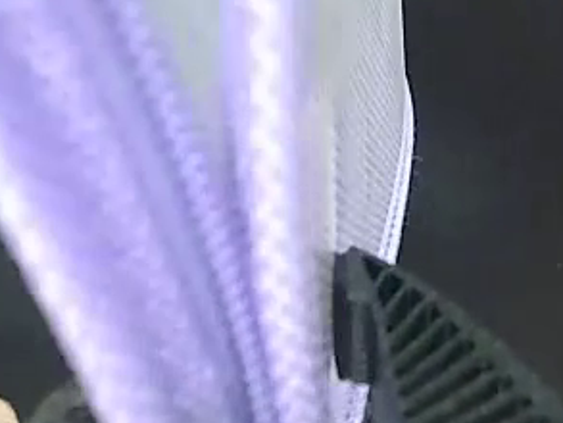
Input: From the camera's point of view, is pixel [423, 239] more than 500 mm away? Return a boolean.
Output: false
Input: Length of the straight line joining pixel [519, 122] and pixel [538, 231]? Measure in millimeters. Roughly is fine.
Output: roughly 38 mm
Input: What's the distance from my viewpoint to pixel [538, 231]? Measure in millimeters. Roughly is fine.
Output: roughly 281 mm
